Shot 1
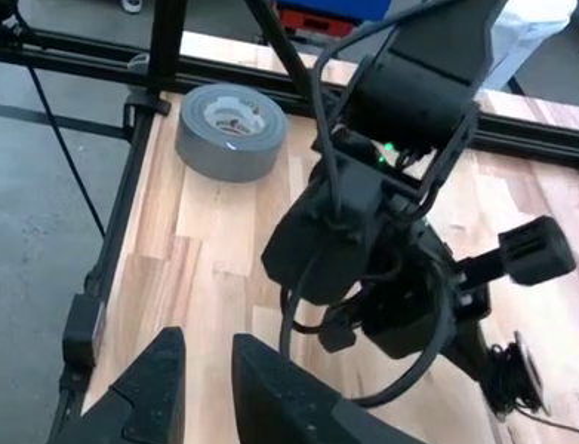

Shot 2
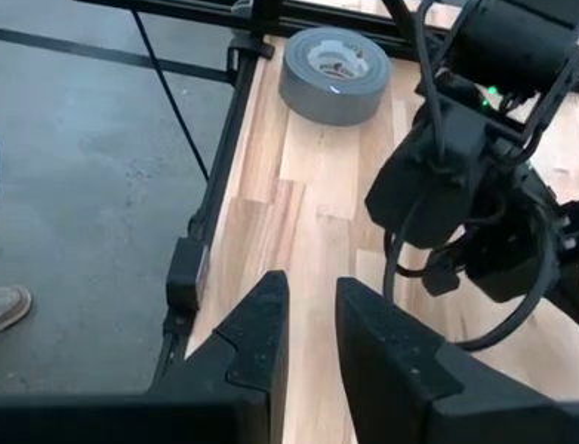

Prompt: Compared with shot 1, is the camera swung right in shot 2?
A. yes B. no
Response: B. no

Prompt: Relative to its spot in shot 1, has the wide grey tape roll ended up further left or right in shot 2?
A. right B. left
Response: A. right

